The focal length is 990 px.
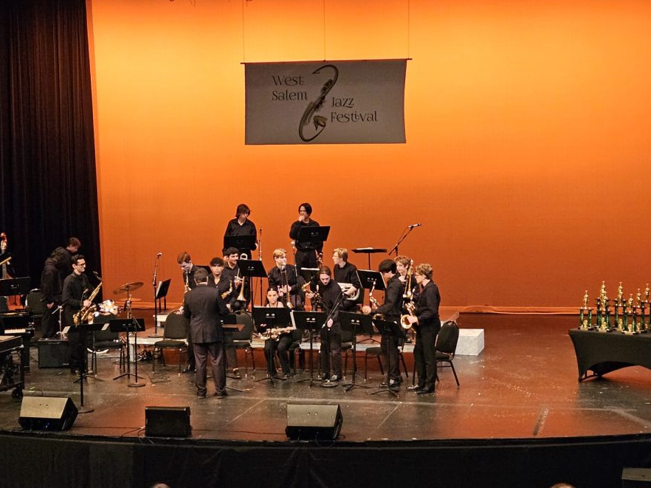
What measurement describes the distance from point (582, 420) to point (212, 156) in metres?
8.92

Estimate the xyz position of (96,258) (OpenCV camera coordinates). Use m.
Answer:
(-3.88, 0.25, 16.65)

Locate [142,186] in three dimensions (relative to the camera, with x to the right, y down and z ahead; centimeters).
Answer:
(-315, -99, 1690)

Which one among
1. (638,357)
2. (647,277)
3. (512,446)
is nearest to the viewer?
(512,446)

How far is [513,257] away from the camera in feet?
51.9

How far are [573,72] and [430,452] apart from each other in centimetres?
849

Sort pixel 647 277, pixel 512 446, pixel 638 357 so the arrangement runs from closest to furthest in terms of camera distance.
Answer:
pixel 512 446 < pixel 638 357 < pixel 647 277

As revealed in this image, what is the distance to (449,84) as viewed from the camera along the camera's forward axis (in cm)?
1576

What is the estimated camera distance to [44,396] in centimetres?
954

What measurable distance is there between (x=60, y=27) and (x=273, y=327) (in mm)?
8084

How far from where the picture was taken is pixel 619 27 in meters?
15.1

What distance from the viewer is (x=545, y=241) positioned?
15684mm

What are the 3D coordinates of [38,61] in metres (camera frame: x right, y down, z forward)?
(-4.85, -3.08, 16.57)

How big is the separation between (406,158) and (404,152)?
10cm

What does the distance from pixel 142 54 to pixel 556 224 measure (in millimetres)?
7431

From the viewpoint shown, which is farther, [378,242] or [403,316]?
[378,242]

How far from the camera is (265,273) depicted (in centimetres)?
1197

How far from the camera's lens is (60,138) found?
1661 cm

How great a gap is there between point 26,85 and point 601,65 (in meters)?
9.40

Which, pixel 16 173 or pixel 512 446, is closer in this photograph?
pixel 512 446

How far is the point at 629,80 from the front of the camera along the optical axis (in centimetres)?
1520

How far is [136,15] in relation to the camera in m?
16.7

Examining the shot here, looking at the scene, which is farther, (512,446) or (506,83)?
(506,83)
